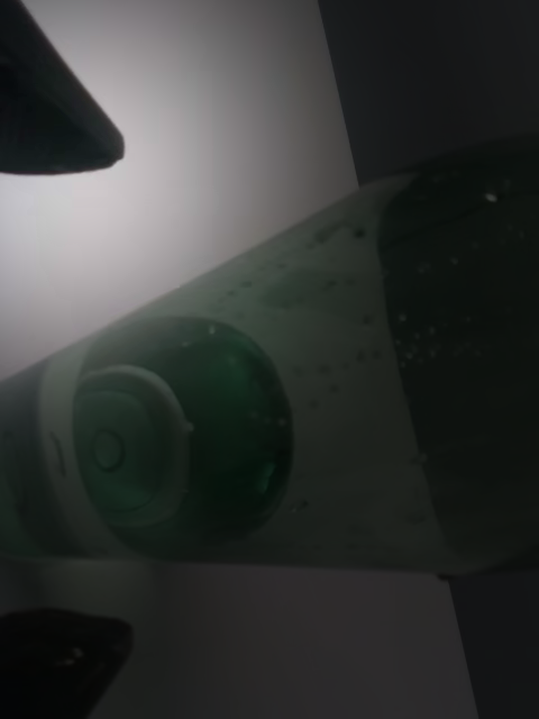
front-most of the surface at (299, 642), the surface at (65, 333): The surface at (65, 333).
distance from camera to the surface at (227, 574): 24.5 centimetres.
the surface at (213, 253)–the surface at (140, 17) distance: 9.4 centimetres.
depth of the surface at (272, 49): 31.7 centimetres.
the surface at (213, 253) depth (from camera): 26.9 centimetres.
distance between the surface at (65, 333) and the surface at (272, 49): 18.0 centimetres.
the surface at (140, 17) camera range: 26.5 centimetres.
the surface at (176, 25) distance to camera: 27.8 centimetres.
